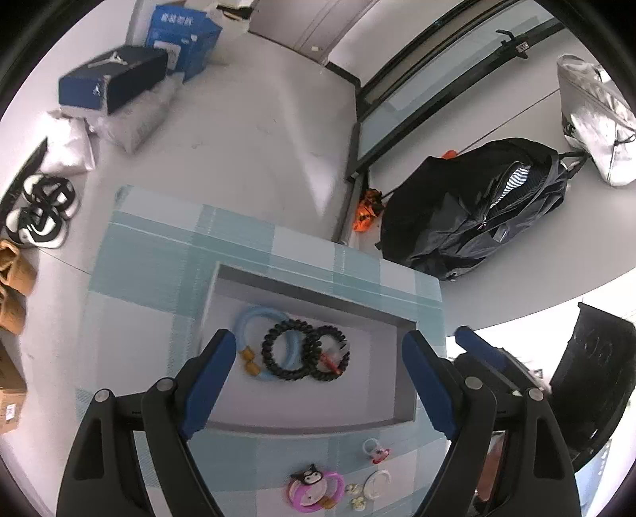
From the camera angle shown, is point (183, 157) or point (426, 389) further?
point (183, 157)

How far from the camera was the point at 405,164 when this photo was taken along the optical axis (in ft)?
2.641

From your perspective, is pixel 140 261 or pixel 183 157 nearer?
pixel 140 261

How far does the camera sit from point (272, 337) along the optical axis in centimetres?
18.1

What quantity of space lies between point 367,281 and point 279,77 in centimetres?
149.8

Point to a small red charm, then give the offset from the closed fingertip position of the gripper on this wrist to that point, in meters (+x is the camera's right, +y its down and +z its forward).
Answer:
[329, 360], offset (0.011, 0.044, 0.076)

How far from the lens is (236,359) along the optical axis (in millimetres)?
173

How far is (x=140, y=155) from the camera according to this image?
0.561 meters

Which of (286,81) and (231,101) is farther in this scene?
(286,81)

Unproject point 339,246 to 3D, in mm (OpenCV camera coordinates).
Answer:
(24, -27, 273)

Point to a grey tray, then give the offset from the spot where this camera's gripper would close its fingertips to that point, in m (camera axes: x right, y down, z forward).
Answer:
(306, 406), offset (-0.010, 0.082, 0.059)

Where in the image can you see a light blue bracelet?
(254,318)

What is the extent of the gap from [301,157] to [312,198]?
22.0 centimetres

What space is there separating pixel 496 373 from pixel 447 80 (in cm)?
103.2

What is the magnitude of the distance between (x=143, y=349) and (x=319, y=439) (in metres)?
0.168

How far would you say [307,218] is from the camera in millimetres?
856

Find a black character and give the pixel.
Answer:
(313, 491)

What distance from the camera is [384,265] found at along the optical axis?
0.307 meters

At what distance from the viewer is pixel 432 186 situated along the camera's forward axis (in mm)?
469

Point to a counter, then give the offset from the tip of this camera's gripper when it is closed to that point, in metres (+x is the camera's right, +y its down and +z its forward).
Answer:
[158, 254], offset (-0.126, -0.048, 0.035)

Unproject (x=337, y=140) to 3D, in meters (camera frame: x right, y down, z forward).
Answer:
(0.104, -0.690, 1.160)

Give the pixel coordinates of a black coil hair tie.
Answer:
(287,353)

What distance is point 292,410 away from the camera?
0.598 feet
